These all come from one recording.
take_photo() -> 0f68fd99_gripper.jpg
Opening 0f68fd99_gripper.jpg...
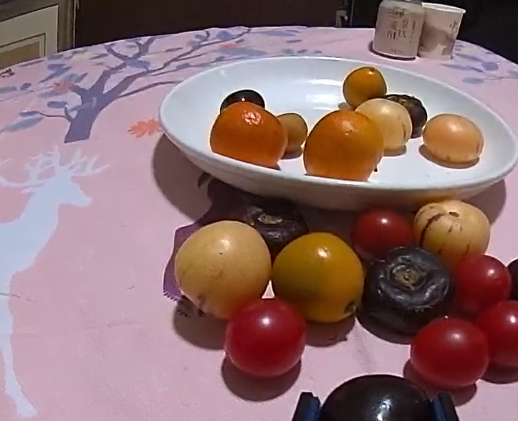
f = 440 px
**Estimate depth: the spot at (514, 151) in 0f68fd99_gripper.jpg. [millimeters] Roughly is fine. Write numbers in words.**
Two hundred fifty-seven millimetres.

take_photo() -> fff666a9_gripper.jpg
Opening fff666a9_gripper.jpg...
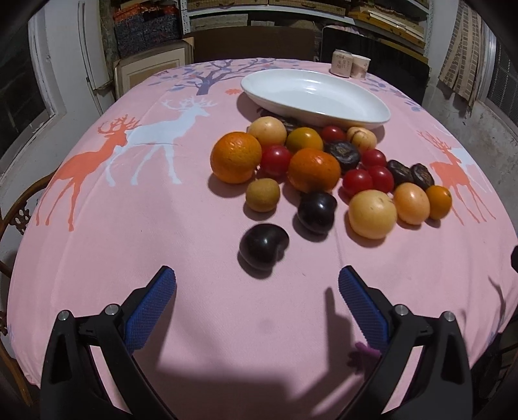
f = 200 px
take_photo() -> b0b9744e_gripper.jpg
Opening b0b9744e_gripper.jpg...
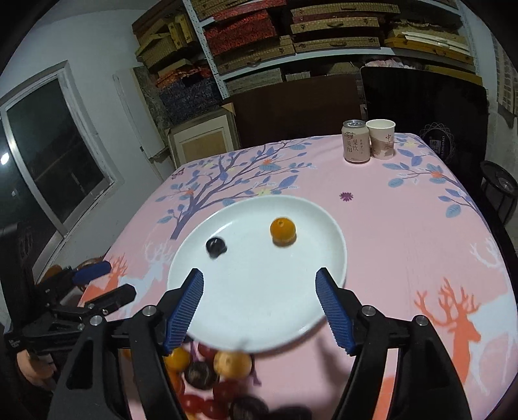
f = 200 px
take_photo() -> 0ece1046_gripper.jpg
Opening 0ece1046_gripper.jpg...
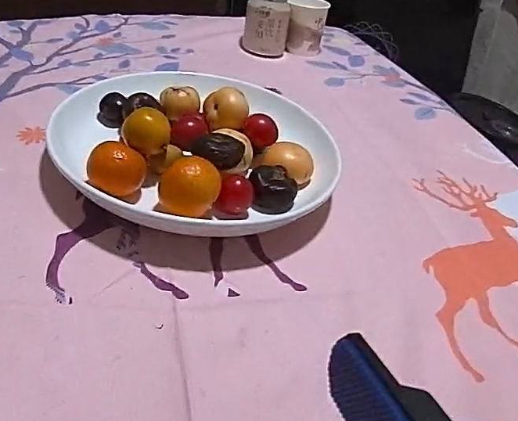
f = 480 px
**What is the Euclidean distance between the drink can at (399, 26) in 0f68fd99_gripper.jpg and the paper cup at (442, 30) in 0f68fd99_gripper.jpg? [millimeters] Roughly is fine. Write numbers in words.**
Seventy-two millimetres.

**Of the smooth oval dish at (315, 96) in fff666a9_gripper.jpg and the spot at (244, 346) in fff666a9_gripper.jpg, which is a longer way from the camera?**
The smooth oval dish at (315, 96) in fff666a9_gripper.jpg.

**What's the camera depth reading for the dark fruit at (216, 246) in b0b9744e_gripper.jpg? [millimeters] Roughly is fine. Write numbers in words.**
Three hundred three millimetres.

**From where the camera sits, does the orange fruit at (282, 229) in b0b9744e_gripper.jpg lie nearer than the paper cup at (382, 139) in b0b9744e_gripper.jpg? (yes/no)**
Yes.

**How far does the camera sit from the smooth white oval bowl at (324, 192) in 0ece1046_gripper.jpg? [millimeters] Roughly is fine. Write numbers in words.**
Three hundred seventy-two millimetres.

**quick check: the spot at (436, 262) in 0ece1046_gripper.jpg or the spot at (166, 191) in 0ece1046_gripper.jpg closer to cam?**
The spot at (166, 191) in 0ece1046_gripper.jpg.

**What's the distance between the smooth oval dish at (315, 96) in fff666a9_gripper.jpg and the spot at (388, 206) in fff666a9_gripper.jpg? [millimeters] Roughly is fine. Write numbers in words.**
Two hundred seventy-eight millimetres.

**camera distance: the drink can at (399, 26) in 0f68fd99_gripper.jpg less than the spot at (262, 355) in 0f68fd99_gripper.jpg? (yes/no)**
No.

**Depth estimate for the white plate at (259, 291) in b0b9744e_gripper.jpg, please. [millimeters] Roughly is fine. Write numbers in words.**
Two hundred fifty-one millimetres.

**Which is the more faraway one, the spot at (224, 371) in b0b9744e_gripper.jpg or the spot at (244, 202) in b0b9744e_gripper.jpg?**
The spot at (244, 202) in b0b9744e_gripper.jpg.

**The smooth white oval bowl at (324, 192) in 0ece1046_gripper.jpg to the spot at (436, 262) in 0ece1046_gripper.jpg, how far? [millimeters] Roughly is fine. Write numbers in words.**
One hundred nineteen millimetres.

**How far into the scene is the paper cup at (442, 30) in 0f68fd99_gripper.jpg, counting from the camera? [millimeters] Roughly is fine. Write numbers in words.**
Five hundred seventy-three millimetres.

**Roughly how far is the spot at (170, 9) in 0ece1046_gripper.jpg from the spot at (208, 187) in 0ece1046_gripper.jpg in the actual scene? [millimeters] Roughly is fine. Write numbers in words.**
One thousand two hundred fifty-nine millimetres.

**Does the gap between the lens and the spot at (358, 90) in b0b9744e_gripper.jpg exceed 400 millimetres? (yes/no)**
Yes.

